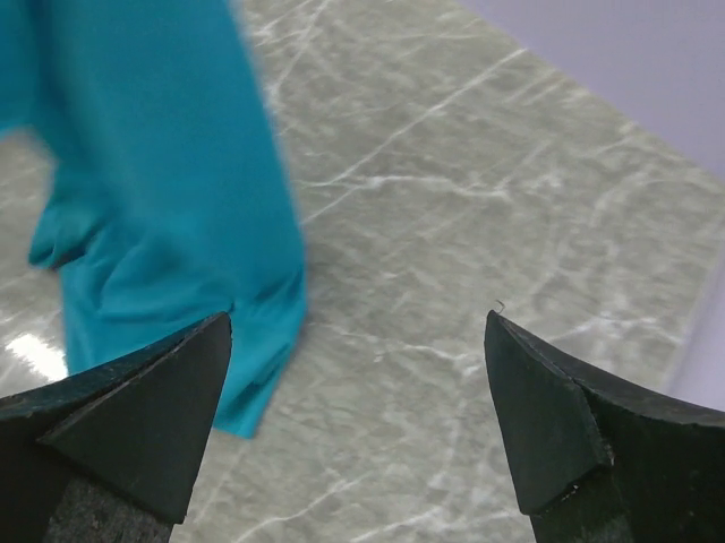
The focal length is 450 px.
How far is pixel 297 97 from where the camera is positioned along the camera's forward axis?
1.605 ft

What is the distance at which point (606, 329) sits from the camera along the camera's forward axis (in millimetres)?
467

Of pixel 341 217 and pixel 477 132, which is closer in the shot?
pixel 341 217

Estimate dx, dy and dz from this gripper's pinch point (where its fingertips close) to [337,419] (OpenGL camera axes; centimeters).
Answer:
(-2.6, -11.8, -25.6)

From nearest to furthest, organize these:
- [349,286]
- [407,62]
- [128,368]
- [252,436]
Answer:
1. [128,368]
2. [252,436]
3. [349,286]
4. [407,62]

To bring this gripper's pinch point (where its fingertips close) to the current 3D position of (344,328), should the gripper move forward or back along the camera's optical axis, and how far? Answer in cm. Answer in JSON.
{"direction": "forward", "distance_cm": 27.9}

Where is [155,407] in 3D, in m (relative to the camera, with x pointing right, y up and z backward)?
(-0.048, -0.031, -0.099)

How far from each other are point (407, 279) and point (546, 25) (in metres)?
0.35

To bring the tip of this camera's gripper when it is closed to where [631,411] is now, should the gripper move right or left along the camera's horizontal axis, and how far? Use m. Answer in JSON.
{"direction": "right", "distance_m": 0.046}

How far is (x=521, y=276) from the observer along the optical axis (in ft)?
1.54

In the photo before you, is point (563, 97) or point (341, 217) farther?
point (563, 97)

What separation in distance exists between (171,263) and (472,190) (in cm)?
31.4

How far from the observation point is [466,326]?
446 mm

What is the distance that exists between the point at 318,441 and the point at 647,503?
0.37 meters

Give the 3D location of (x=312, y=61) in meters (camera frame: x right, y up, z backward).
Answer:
(-0.067, 0.236, -0.504)

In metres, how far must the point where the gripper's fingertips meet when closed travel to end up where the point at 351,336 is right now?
0.28

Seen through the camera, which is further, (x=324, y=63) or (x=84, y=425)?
(x=324, y=63)

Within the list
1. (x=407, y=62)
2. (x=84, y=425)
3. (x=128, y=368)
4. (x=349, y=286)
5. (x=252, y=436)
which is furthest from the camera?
(x=407, y=62)

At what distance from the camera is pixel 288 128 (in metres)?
0.48

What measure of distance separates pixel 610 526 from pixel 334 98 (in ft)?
1.60

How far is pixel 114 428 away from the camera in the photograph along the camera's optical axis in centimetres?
8.3

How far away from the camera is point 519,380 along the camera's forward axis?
0.11 m

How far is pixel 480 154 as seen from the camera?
0.50 meters

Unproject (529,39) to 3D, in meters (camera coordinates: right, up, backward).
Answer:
(0.195, 0.284, -0.544)

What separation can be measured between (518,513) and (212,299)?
34.3 centimetres

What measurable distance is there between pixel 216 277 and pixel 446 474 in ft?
0.90

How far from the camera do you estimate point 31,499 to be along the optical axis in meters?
0.07
